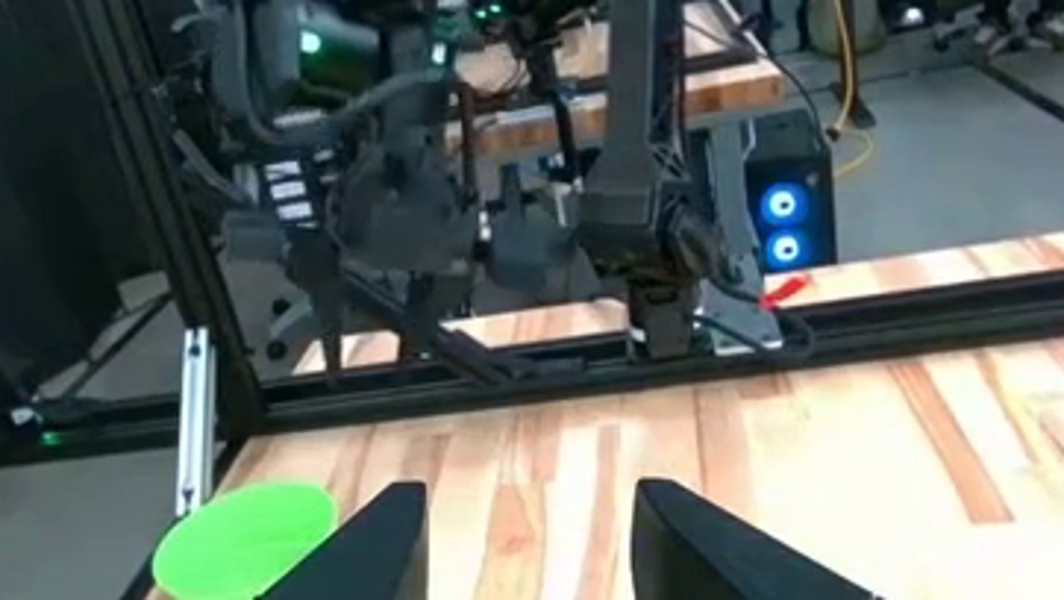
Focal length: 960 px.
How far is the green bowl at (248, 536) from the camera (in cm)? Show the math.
True size ≈ 11.2 cm
Edges: (174, 595), (311, 485)
Apparent size = √((311 - 174)² + (595 - 485)²) = 176 px
Distance from the camera = focal length × true size / apparent size = 960 × 11.2 / 176 = 61.1 cm
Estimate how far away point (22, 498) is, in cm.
302.3
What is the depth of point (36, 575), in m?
2.581
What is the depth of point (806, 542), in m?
0.554
